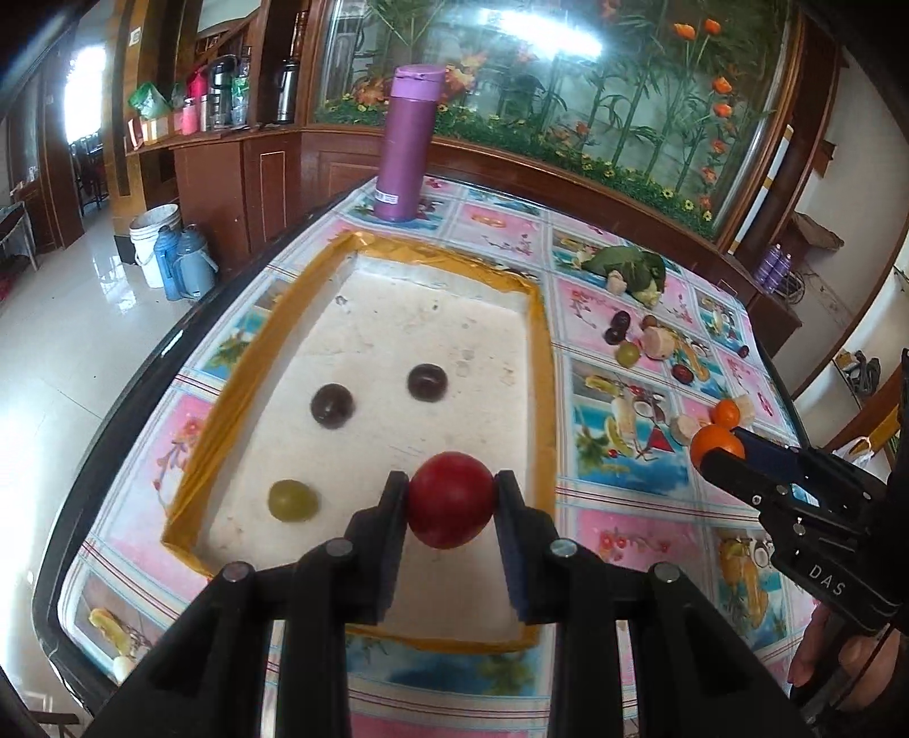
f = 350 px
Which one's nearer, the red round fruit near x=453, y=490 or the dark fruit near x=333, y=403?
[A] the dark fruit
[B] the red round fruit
B
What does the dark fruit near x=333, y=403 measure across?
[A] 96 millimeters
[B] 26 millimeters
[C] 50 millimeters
B
